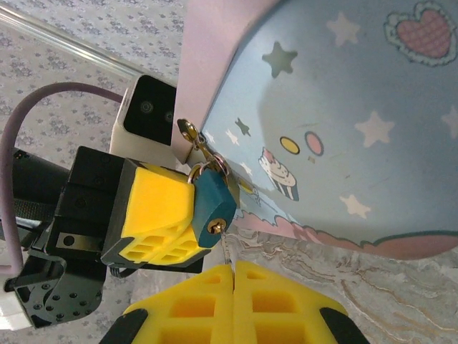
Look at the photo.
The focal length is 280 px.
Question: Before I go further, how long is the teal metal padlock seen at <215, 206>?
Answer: 32 millimeters

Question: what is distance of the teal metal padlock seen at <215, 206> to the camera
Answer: 108 millimeters

